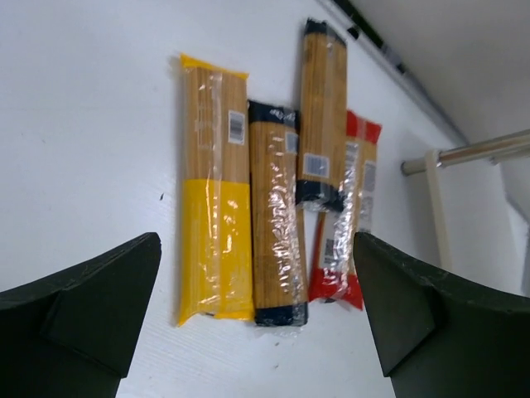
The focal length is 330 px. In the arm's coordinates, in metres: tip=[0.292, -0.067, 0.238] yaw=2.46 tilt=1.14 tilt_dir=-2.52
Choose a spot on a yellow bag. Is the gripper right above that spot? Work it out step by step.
Yellow bag: at (214, 191)
Going straight down, the gripper lands at: (154, 252)
Error right in the picture ≈ 0.055 m
Error up in the picture ≈ 0.068 m
Picture right, in the arm's axes = (cos(yaw), sin(yaw)) = (cos(2.46), sin(2.46)) = (-0.777, 0.630)
Picture up, in the arm's axes = (-sin(yaw), cos(yaw)) = (-0.630, -0.777)
Move = error right * picture right + error up * picture up = 0.055 * (-0.777, 0.630) + 0.068 * (-0.630, -0.777) = (-0.086, -0.018) m
Target = tip + move = (0.292, -0.067) + (-0.086, -0.018) = (0.206, -0.085) m
Distance to move = sqrt((-0.086)^2 + (-0.018)^2) = 0.088 m
Lined up (within 0.02 m)? 0.088 >= 0.02, so no
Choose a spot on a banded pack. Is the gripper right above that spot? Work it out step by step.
Banded pack: at (276, 215)
Going straight down, the gripper lands at: (154, 252)
Error right in the picture ≈ 0.136 m
Error up in the picture ≈ 0.046 m
Picture right, in the arm's axes = (cos(yaw), sin(yaw)) = (cos(2.46), sin(2.46)) = (-0.777, 0.630)
Picture up, in the arm's axes = (-sin(yaw), cos(yaw)) = (-0.630, -0.777)
Move = error right * picture right + error up * picture up = 0.136 * (-0.777, 0.630) + 0.046 * (-0.630, -0.777) = (-0.135, 0.050) m
Target = tip + move = (0.292, -0.067) + (-0.135, 0.050) = (0.157, -0.017) m
Distance to move = sqrt((-0.135)^2 + 0.050^2) = 0.144 m
Lined up (within 0.02 m)? 0.144 >= 0.02, so no
